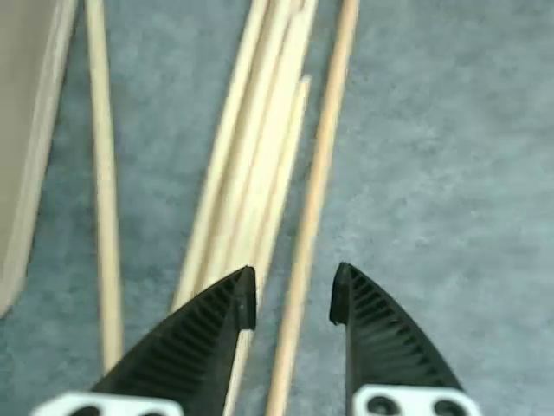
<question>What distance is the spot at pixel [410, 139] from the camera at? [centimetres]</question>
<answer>The spot at pixel [410, 139] sits about 14.9 centimetres away.</answer>
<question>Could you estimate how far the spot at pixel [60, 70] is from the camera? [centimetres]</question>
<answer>13.2 centimetres or so.</answer>
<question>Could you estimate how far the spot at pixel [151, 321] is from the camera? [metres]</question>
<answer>I'd say 0.132 metres.</answer>
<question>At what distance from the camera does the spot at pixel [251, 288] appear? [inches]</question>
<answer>I'd say 4.6 inches.</answer>
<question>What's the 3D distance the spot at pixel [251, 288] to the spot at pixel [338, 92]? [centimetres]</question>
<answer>Estimated: 7.7 centimetres.</answer>
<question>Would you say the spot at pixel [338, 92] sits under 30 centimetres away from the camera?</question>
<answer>yep</answer>
